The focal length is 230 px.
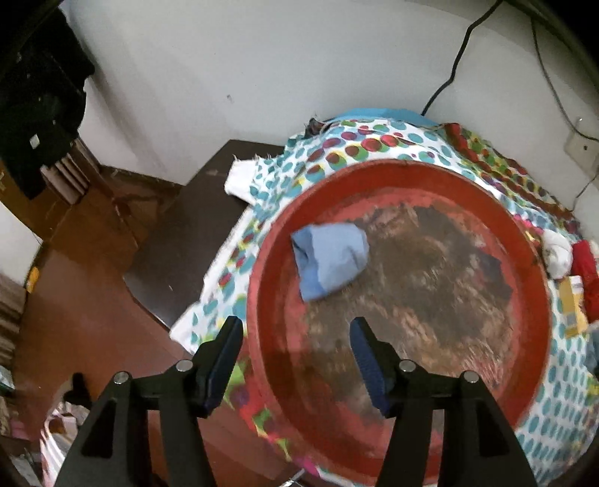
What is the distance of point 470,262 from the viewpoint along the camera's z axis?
0.204 m

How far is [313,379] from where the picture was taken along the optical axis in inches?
6.93

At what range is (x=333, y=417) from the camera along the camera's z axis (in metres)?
0.158

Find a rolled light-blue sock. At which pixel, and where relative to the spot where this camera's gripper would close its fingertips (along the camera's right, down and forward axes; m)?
(330, 259), offset (0.028, -0.034, 0.051)

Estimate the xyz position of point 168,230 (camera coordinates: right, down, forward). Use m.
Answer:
(-0.290, -0.064, 0.466)

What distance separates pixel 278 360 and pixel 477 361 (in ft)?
0.645

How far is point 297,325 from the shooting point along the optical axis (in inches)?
7.84

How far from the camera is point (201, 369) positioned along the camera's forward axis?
72 mm

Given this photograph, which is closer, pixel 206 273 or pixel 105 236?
pixel 206 273

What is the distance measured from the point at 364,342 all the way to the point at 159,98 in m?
0.893

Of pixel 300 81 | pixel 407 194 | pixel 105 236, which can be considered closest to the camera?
pixel 407 194

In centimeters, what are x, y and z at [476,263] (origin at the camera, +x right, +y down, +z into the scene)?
(20.7, 0.6, 20.3)

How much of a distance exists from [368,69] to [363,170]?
24.2 centimetres

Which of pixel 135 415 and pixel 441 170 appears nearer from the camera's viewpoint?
pixel 135 415

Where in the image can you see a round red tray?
(532, 326)

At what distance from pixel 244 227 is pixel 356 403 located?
0.359 metres

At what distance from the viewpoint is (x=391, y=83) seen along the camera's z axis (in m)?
0.287

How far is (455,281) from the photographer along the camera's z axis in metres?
0.198

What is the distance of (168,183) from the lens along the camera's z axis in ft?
3.691
